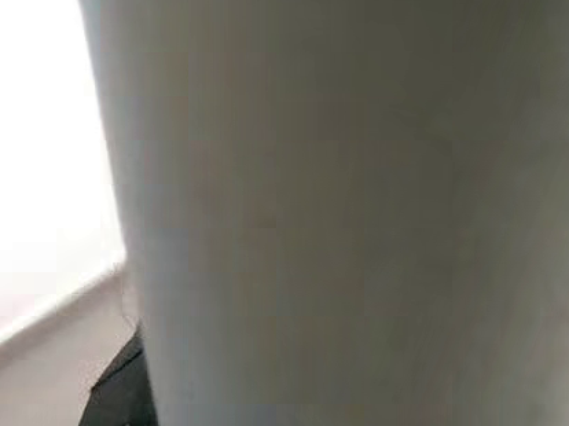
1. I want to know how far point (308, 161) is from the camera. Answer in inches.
1.9
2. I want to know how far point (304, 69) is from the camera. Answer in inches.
1.8
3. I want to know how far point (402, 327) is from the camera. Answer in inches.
2.1
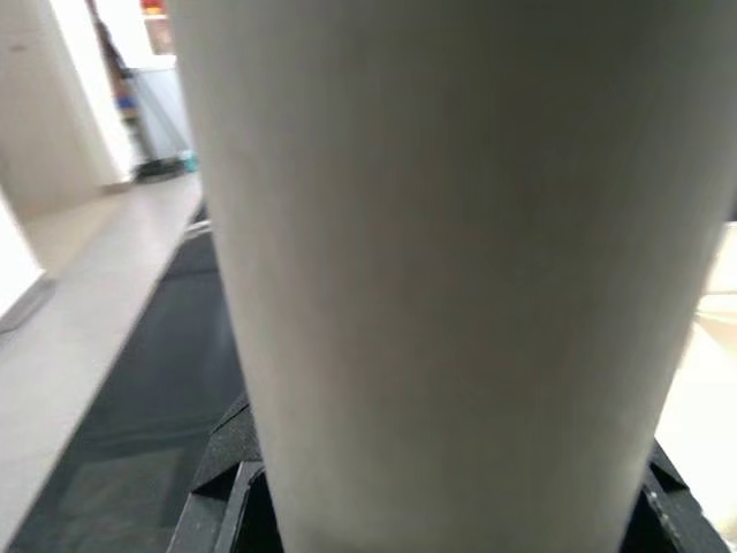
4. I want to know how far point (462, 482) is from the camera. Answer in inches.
2.1
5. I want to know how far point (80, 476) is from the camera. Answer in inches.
9.8
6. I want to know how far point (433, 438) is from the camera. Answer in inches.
2.0
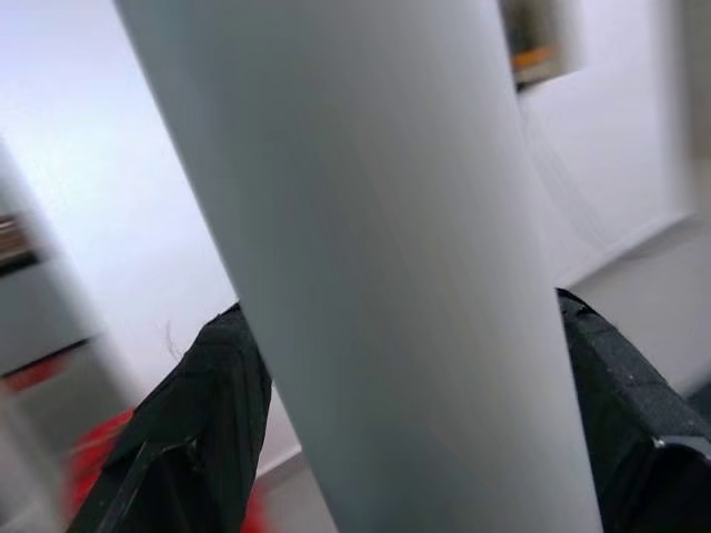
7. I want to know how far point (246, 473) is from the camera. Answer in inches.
2.9
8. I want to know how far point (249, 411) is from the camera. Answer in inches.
3.0
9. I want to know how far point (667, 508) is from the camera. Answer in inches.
2.4
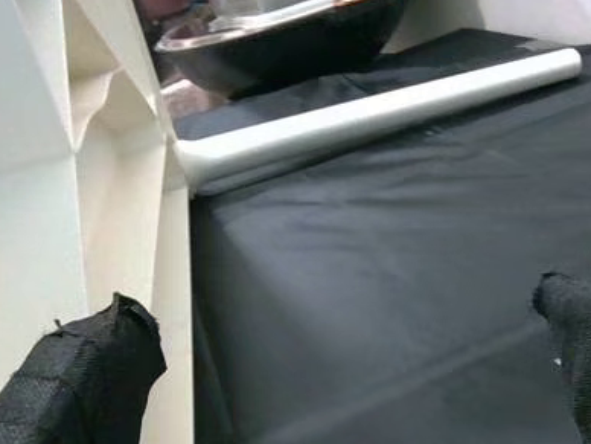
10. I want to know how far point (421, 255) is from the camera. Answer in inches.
17.1
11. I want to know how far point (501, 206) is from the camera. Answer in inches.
18.4
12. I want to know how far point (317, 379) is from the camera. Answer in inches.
13.4
